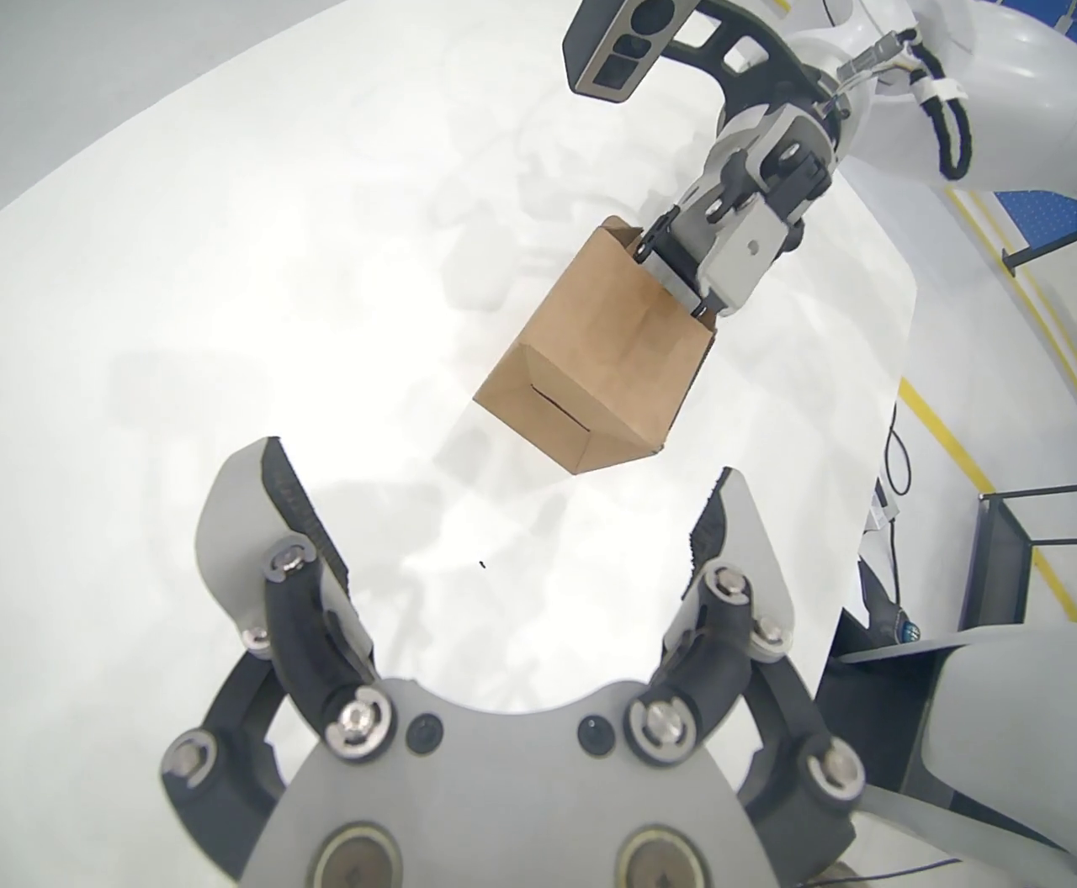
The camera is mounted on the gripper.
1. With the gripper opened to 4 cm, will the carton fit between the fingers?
nope
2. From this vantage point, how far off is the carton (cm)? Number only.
17.7
